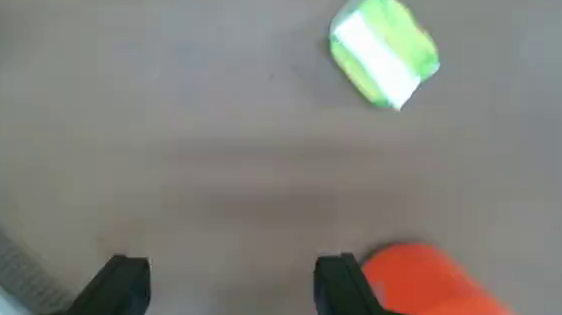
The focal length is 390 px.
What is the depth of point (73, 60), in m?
0.538
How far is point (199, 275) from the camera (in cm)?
59.7
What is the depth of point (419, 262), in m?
0.528
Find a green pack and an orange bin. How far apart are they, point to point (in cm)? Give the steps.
Green pack: at (383, 48), depth ~ 50.5 cm
Orange bin: at (441, 290), depth ~ 46.1 cm
Gap in the image plane ~ 30.7 cm
Depth gap = 50.5 - 46.1 = 4.4 cm
Distance = sqrt(gap in the image plane**2 + depth gap**2) = sqrt(30.7**2 + 4.4**2) = 31.0 cm
